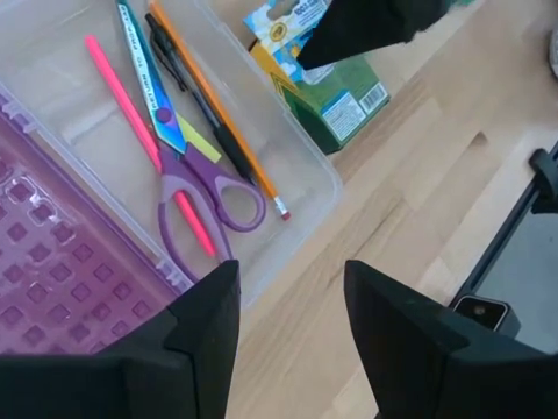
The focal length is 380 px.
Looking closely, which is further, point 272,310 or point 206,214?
point 272,310

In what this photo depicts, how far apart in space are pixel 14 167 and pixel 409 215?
0.309 m

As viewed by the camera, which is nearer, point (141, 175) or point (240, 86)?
point (141, 175)

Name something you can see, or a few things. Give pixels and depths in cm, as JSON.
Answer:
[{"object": "scissors", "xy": [176, 175], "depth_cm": 23.4}, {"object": "pink pencil", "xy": [136, 122], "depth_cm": 23.8}, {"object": "black pen", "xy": [176, 71], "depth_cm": 25.5}, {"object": "orange pencil", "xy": [235, 132], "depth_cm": 27.0}, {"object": "case", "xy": [59, 70], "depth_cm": 22.8}]

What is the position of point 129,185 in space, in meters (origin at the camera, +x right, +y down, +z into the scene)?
(-0.097, -0.015, 0.240)

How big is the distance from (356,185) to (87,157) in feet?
0.686

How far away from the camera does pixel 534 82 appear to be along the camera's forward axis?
45.0 cm

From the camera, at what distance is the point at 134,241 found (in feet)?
0.722

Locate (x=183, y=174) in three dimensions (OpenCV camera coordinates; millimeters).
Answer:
(-61, -22, 236)

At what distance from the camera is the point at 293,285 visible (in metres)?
0.292

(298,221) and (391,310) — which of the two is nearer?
(391,310)

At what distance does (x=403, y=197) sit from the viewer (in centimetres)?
34.8

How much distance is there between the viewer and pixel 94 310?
0.225 m

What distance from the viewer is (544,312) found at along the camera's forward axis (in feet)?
5.621

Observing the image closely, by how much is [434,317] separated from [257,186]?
0.704 feet

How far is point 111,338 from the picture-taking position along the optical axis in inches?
9.00

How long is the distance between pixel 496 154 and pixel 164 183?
0.354 m

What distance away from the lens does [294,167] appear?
0.976 ft
